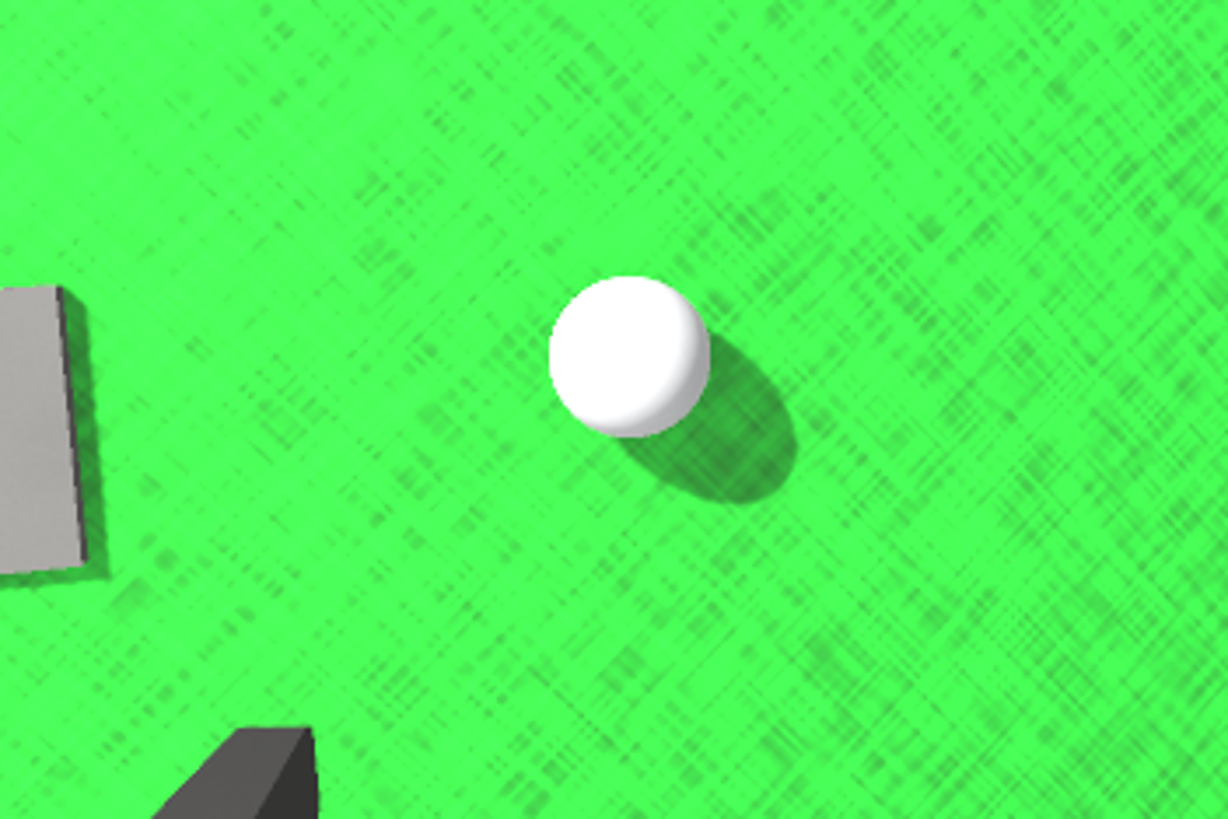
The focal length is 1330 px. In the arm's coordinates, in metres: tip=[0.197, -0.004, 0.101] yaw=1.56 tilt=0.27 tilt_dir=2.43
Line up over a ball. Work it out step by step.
Ball: at (631, 358)
Going straight down, the gripper lands at: (637, 508)
Error right in the image ~ -0.004 m
Error up in the image ~ 0.029 m
Image right, in the arm's axes = (cos(yaw), sin(yaw)) = (cos(1.56), sin(1.56)) = (0.011, 1.000)
Image up, in the arm's axes = (-sin(yaw), cos(yaw)) = (-1.000, 0.011)
Move = error right * image right + error up * image up = -0.004 * (0.011, 1.000) + 0.029 * (-1.000, 0.011) = (-0.029, -0.004) m
New position = tip + move = (0.197, -0.004) + (-0.029, -0.004) = (0.168, -0.008) m
Length of the move = sqrt((-0.029)**2 + (-0.004)**2) = 0.029 m
Lined up before moving (within 0.02 m)? 0.029 >= 0.02, so no
